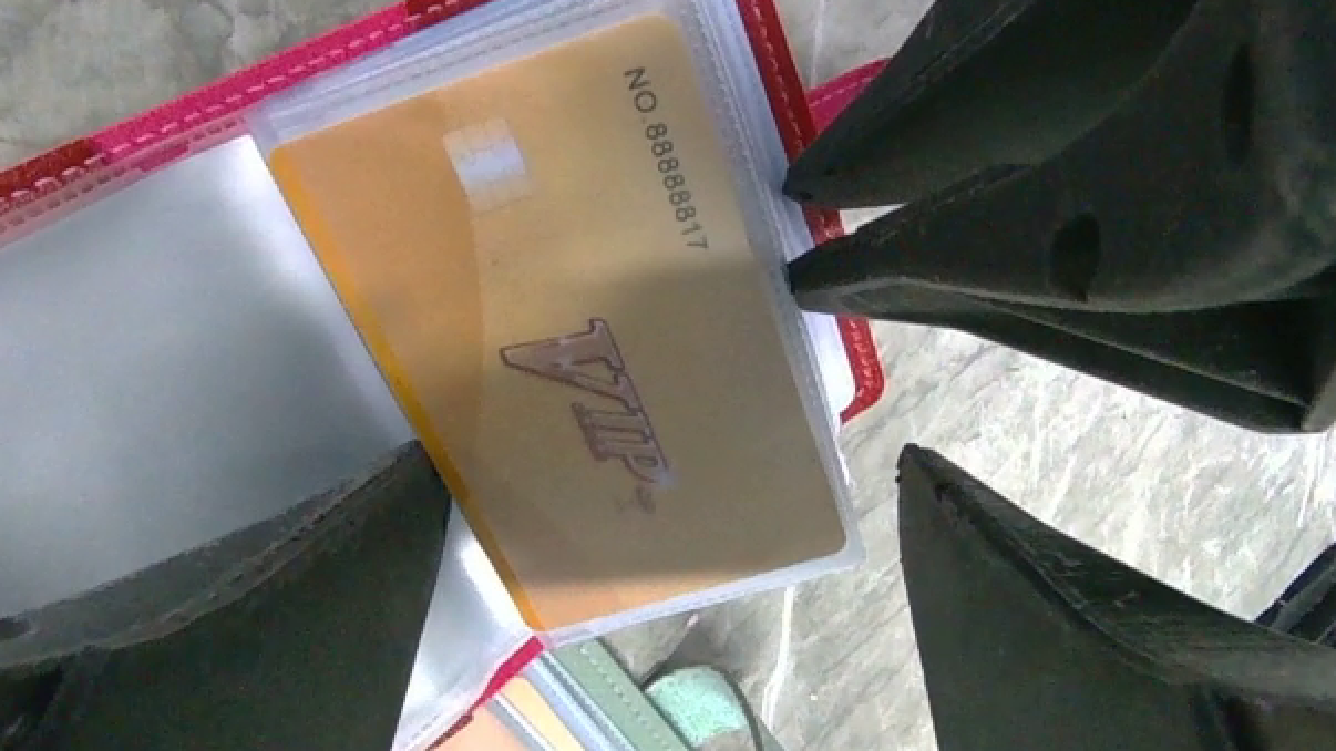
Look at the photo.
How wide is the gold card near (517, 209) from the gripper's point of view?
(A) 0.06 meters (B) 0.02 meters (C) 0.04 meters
(A) 0.06 meters
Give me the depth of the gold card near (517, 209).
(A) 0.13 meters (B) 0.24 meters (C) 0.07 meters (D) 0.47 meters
(A) 0.13 meters
